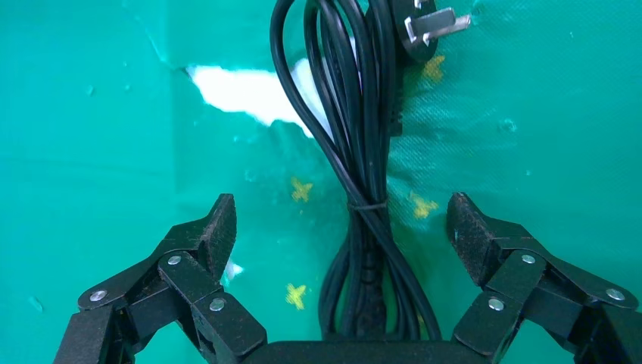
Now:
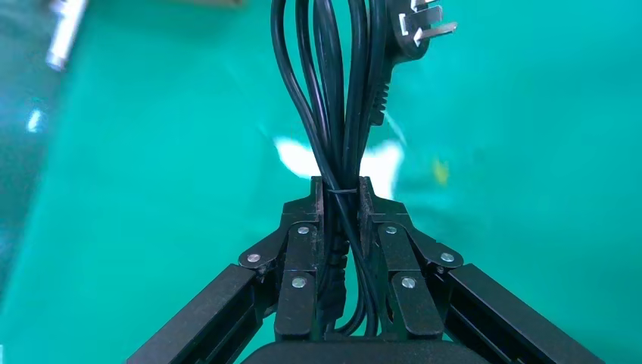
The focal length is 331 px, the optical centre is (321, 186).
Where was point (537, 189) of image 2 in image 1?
[596, 60]
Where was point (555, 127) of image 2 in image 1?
out of view
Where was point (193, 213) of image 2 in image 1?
[116, 195]
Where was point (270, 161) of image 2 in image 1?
[189, 104]
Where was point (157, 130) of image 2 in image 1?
[39, 93]
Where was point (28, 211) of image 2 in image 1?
out of view
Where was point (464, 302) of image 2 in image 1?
on the gripper
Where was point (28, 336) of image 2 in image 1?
out of view
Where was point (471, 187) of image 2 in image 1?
[484, 81]
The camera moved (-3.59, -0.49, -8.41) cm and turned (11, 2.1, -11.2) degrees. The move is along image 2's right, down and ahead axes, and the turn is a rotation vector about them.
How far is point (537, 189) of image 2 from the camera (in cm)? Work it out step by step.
Match in image 1: (596, 60)
Lens distortion: small
Without the rotation = (596, 60) rotated by (-11, -2.1, 11.2) degrees = (579, 181)
Shift in x = 579 - 537 = 42 px
Pixels from centre = 579 - 321 = 258 px
Depth = (focal length * move right - pixels from centre * move ahead) / shift = (331 * (-3.59) - 258 * (-8.41)) / 42 = (-1188.29 - (-2169.78)) / 42 = 981.49 / 42 = 23.4 cm
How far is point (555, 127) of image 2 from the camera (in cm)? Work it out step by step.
Match in image 1: out of view, so can't triangulate
Depth ~ 23.7 cm
